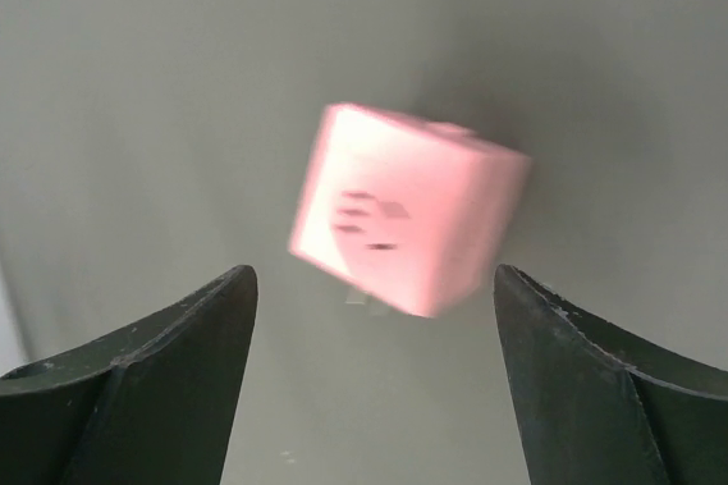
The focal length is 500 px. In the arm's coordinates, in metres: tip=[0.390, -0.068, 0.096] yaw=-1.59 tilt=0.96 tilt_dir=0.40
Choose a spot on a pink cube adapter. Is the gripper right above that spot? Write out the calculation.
Pink cube adapter: pixel (407, 210)
Spot straight below the gripper: (408, 266)
Offset right in the image ≈ 0.000 m
Offset up in the image ≈ 0.018 m
Image right, in the arm's axes = (cos(yaw), sin(yaw)) = (cos(-1.59), sin(-1.59)) = (-0.019, -1.000)
Image up, in the arm's axes = (-sin(yaw), cos(yaw)) = (1.000, -0.019)
Move = offset right × image right + offset up × image up = 0.000 × (-0.019, -1.000) + 0.018 × (1.000, -0.019) = (0.018, 0.000) m
New position = tip + move = (0.390, -0.068) + (0.018, 0.000) = (0.408, -0.068) m
Length of the move = √(0.018² + 0.000²) = 0.018 m
Lined up (within 0.02 m)? 0.018 < 0.02, so yes
